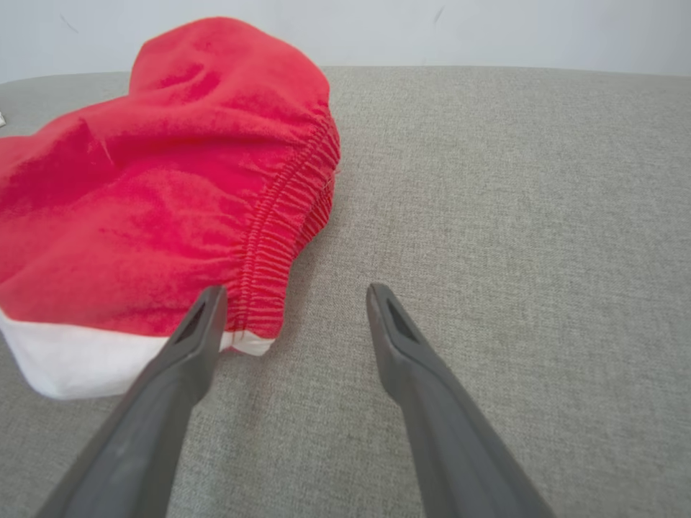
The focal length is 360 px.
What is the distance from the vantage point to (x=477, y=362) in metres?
0.136

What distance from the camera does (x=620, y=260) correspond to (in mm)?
161

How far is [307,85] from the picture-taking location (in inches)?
4.69

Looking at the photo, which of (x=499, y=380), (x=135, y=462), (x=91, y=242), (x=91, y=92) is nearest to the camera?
(x=135, y=462)

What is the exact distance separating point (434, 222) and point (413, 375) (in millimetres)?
110

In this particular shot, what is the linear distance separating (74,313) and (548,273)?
0.174 m

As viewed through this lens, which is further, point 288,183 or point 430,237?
point 430,237

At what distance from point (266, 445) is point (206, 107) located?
0.116 metres

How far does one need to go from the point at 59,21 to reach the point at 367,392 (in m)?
0.732

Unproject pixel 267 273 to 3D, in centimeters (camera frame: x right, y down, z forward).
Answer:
(-2.6, 0.5, 11.4)

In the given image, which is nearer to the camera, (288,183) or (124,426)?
(124,426)

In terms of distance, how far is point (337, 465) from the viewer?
0.118m

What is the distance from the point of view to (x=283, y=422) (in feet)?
0.411

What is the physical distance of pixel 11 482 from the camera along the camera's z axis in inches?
4.62

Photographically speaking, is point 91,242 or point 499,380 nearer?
point 91,242

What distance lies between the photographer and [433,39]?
1.437ft

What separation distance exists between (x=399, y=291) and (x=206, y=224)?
0.084 metres

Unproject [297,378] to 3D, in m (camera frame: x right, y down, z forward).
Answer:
(-0.018, 0.045, 0.134)

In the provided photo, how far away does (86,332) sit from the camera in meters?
0.094

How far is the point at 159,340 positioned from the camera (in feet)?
0.326

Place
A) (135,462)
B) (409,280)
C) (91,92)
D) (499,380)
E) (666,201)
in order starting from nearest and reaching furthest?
(135,462) → (499,380) → (409,280) → (666,201) → (91,92)

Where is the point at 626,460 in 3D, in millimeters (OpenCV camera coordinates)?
(89, 64, 118)

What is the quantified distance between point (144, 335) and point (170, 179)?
1.97 inches
